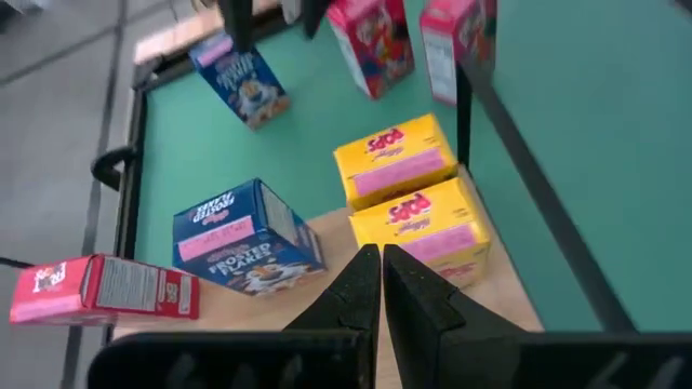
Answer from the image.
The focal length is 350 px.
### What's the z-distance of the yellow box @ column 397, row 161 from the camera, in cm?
I'd say 21.3 cm.

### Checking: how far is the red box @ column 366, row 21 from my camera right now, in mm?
It's about 369 mm away.

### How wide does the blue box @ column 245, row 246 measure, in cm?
Approximately 9.8 cm.

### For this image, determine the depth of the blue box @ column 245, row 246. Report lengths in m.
Close to 0.240 m.

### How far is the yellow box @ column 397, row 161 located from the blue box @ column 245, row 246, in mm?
117 mm or so.

